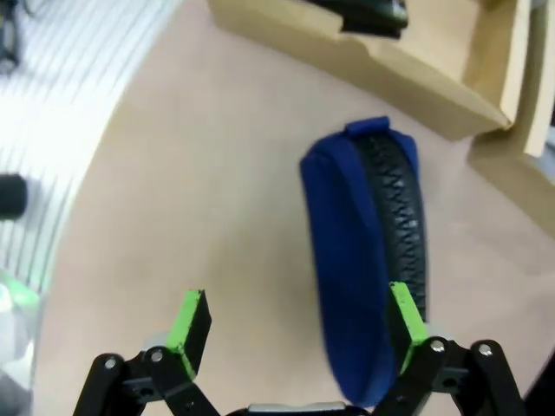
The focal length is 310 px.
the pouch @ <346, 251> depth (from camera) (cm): 21
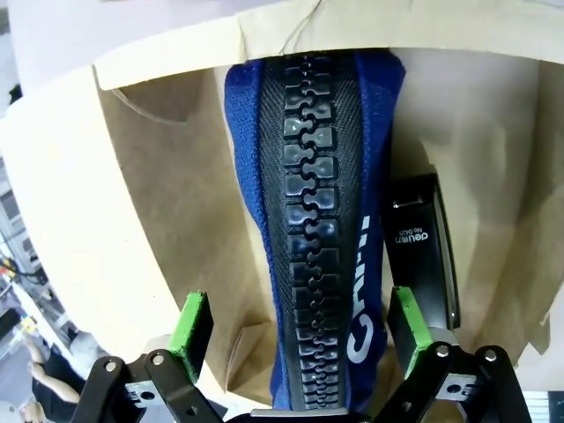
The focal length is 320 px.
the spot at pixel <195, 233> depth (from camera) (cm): 19
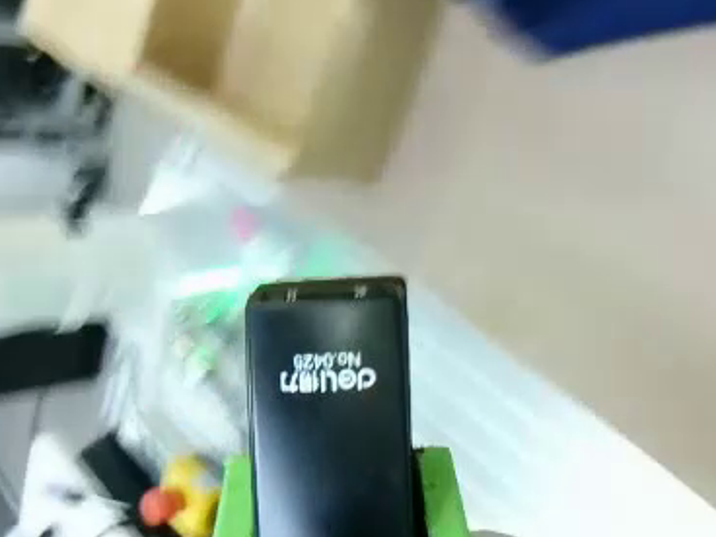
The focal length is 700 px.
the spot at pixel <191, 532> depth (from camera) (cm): 77
